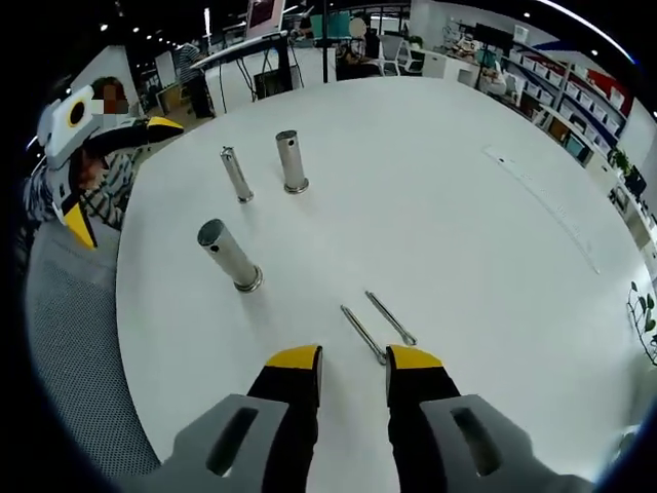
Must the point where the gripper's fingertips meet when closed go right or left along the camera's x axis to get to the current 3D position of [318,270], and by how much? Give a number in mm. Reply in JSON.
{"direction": "left", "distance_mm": 21}

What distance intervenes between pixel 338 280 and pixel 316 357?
0.076 metres

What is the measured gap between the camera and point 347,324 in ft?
0.479

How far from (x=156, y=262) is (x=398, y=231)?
0.255m

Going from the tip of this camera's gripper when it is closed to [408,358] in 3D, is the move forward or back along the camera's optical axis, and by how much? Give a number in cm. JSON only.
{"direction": "back", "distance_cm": 4.1}

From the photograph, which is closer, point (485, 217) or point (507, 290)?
point (507, 290)

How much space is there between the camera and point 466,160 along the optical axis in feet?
0.838

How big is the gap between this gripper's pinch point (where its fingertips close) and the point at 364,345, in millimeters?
17

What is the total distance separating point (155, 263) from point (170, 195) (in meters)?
0.116

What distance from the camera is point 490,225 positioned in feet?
0.629

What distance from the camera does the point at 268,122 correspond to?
0.323 meters

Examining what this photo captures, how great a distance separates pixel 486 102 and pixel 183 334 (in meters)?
0.933

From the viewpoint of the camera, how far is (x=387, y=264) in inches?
6.71

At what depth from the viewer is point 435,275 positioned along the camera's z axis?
0.164 meters

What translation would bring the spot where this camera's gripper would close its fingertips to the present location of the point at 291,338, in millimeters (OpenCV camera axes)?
(-39, -1, 15)

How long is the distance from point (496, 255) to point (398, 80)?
632 millimetres

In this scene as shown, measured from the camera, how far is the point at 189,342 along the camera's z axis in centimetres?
13.4

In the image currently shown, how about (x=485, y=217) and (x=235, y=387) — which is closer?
(x=235, y=387)

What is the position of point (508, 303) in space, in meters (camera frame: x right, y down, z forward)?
(0.148, 0.046, 0.146)

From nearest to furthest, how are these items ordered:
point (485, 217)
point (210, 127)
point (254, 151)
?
point (485, 217), point (254, 151), point (210, 127)

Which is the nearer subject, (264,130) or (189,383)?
(189,383)

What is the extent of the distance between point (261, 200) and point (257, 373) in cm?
16.4

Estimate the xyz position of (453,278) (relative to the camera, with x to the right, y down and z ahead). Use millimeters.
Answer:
(92, 23, 162)

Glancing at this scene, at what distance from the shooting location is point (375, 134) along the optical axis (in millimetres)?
285

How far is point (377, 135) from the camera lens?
28.3 cm

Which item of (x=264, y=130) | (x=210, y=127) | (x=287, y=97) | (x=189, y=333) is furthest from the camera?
(x=287, y=97)

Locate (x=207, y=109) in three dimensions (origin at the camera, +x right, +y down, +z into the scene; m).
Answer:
(-1.925, -2.052, 2.196)
